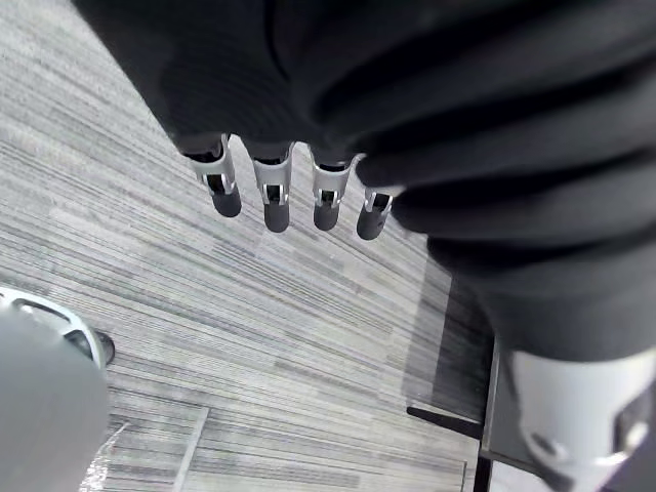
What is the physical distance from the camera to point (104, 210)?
21.62 inches

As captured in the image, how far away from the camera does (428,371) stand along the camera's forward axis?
946 mm

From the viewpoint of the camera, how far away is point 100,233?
21.37 inches

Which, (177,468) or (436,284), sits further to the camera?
(436,284)

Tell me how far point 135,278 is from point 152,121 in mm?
306

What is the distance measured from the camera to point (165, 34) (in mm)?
62

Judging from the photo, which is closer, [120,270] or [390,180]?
[390,180]

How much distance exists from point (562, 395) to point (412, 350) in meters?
0.872

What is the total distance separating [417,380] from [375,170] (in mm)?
953

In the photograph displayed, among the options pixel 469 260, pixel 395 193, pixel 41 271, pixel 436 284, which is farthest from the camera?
pixel 436 284

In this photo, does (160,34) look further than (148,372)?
No

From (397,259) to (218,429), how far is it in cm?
61.8

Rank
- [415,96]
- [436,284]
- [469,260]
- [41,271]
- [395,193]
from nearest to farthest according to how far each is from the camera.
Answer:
[415,96]
[469,260]
[395,193]
[41,271]
[436,284]

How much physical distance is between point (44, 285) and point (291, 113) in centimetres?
62.3

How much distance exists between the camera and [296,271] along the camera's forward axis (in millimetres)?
742

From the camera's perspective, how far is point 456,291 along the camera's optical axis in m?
1.069

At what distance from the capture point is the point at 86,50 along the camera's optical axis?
56.1 cm

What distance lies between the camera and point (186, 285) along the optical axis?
605 mm

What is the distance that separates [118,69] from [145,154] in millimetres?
167

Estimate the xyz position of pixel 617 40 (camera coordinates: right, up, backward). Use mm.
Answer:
(36, 28, -39)

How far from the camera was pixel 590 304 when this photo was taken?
64mm

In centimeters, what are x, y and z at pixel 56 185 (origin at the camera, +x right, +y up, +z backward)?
(-46.7, 11.8, -51.8)

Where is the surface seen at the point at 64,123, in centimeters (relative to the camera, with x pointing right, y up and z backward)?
(-46.9, 22.8, -53.3)
